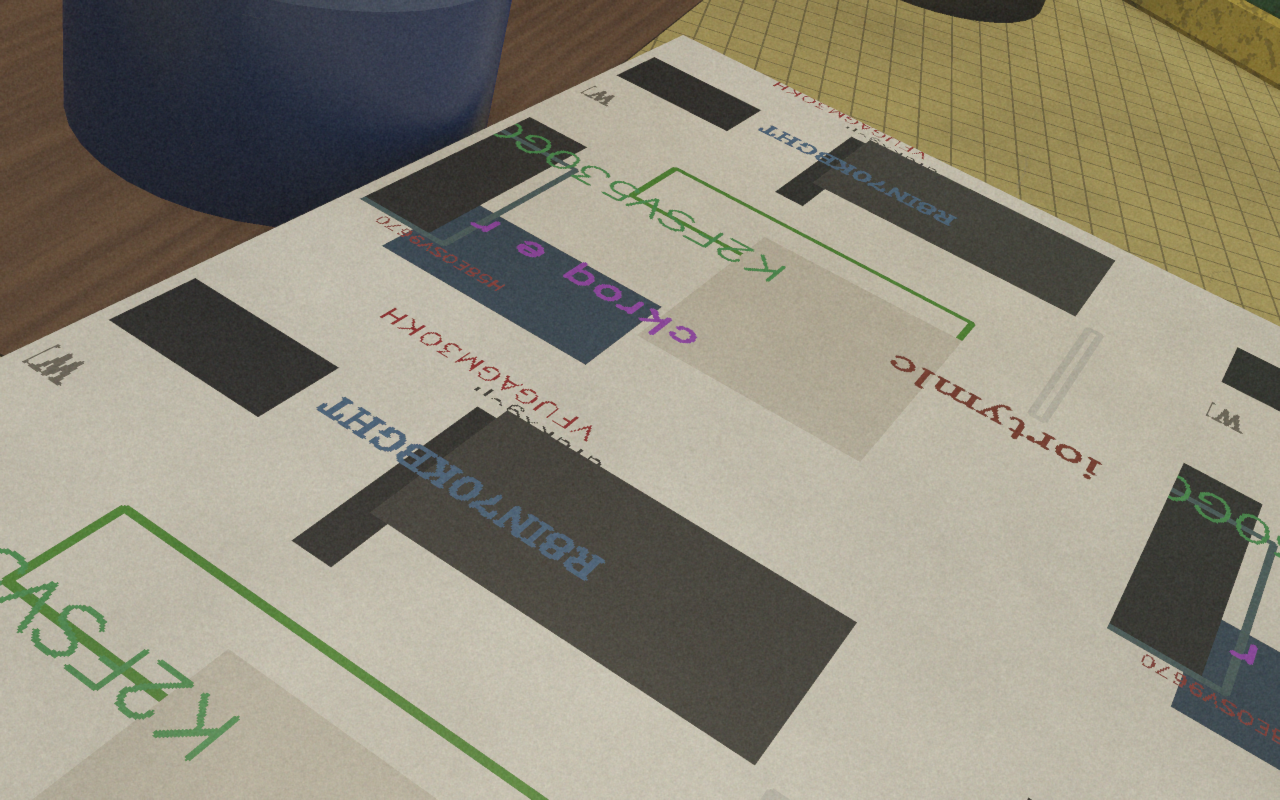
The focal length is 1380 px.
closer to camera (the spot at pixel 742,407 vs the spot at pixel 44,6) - The spot at pixel 742,407.
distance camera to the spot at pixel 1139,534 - 0.198 metres.
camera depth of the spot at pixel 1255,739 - 0.171 metres.
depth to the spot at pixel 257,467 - 0.165 metres.
